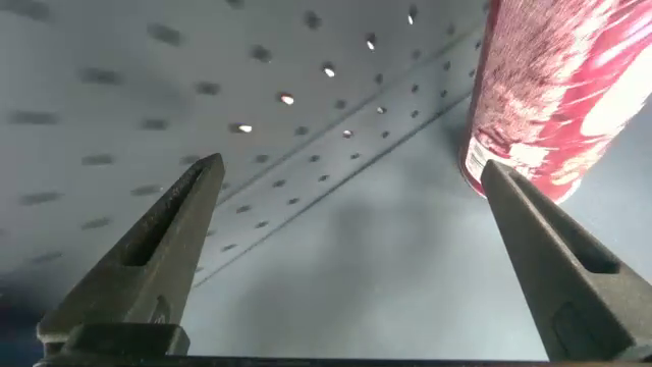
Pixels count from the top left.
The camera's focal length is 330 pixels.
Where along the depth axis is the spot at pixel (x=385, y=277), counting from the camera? 8in.
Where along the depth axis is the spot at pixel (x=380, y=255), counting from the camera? 8in.
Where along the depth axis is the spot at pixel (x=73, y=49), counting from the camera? 4in.
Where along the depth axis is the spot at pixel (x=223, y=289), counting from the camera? 9in.
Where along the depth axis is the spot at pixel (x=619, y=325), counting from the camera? 3in.
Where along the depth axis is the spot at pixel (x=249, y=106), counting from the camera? 6in.
